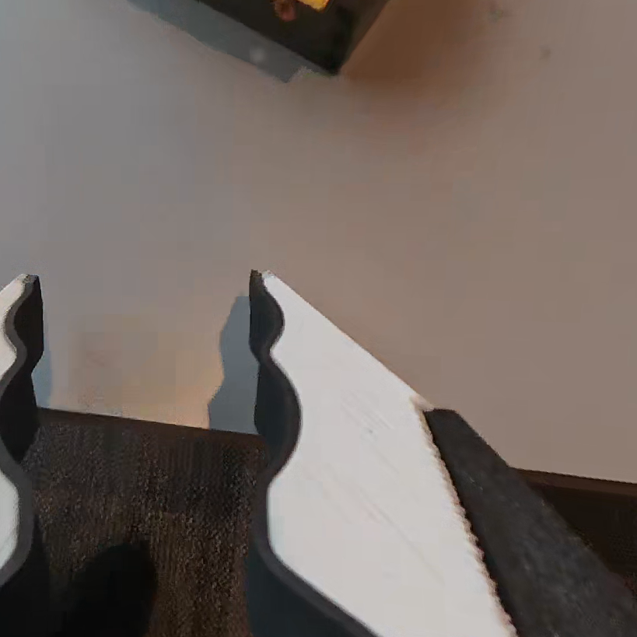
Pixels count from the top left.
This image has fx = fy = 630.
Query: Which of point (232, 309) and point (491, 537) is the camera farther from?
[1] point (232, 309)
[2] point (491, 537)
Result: [1] point (232, 309)
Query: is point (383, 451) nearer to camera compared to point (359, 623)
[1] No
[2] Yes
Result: [1] No
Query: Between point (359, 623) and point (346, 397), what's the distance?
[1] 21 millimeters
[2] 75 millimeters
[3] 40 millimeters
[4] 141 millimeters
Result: [3] 40 millimeters
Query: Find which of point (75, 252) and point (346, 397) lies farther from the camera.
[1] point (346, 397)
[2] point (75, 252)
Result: [2] point (75, 252)
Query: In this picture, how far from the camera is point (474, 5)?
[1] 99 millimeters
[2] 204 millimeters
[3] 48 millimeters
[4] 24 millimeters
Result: [2] 204 millimeters
